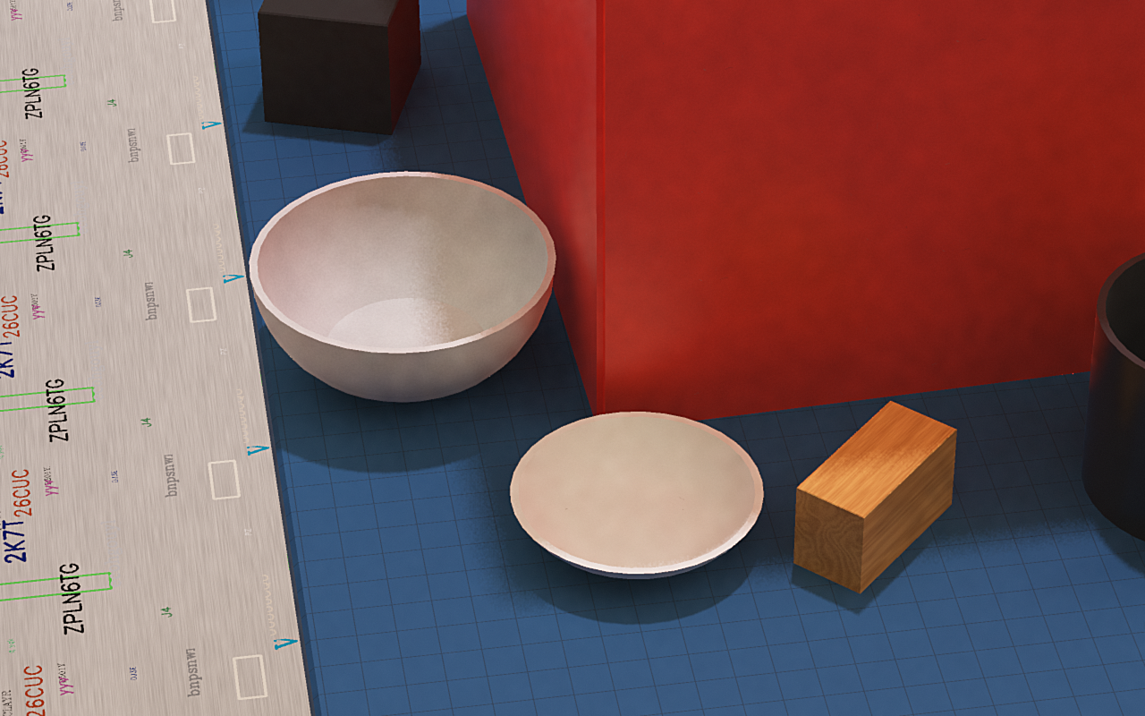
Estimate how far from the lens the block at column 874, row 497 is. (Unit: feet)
4.4
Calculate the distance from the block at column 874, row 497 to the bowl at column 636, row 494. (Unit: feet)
0.3
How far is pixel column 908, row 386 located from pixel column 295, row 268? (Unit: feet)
0.8
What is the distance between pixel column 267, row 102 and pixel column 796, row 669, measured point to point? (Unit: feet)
1.3
